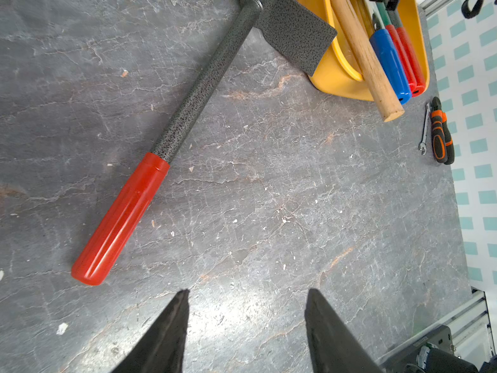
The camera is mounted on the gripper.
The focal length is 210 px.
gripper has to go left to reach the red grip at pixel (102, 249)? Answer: yes
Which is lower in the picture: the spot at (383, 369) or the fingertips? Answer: the spot at (383, 369)
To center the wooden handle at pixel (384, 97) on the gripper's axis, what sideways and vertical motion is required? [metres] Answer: right: 0.169 and up: 0.061
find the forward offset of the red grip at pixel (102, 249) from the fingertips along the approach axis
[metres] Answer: 0.070
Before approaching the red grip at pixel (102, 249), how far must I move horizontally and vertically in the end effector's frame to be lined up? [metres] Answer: left: 0.116 and down: 0.033
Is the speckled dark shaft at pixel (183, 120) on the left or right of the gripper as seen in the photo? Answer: left
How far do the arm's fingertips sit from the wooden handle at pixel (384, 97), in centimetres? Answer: 28.0
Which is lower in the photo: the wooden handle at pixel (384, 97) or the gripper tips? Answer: the gripper tips
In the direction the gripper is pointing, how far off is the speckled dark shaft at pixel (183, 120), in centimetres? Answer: 15.7
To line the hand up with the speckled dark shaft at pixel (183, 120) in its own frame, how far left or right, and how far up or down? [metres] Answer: left: 0.062 and up: 0.047
